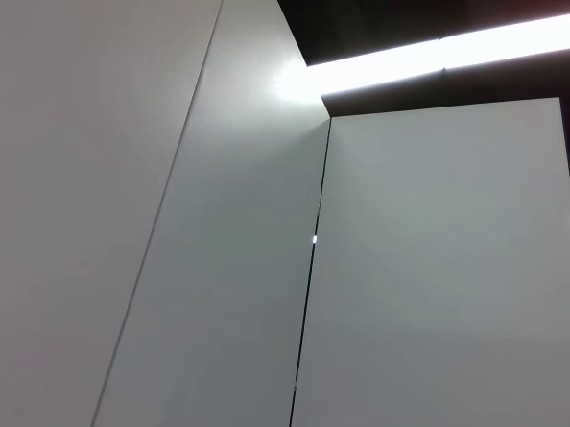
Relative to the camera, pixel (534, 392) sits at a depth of 87.1cm.
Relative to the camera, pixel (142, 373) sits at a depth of 58.1cm.
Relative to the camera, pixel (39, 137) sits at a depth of 46.2cm.
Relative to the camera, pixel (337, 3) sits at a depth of 306.6cm.
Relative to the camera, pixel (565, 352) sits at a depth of 88.2cm.
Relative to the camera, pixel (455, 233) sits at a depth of 103.9cm.
